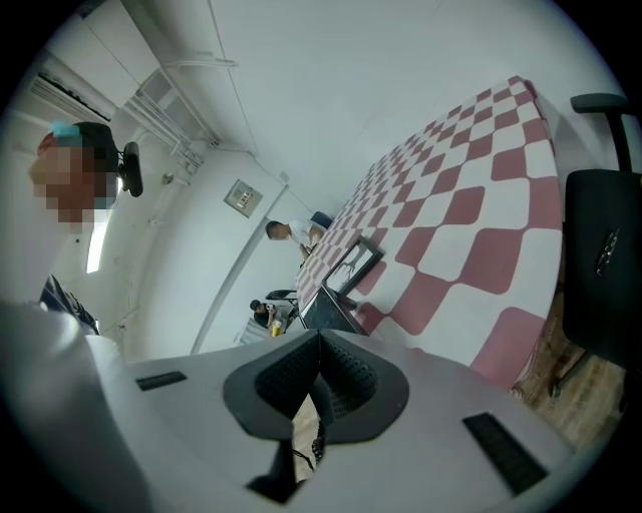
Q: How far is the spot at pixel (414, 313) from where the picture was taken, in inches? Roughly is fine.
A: 7 in
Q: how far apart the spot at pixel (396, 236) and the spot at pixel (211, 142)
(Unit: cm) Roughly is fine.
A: 321 cm
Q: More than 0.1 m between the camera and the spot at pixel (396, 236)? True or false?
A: true
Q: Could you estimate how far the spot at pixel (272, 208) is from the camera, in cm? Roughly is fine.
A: 249 cm
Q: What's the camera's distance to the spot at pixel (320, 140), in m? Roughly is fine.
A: 1.06 m
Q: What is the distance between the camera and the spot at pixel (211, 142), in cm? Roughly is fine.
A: 189 cm
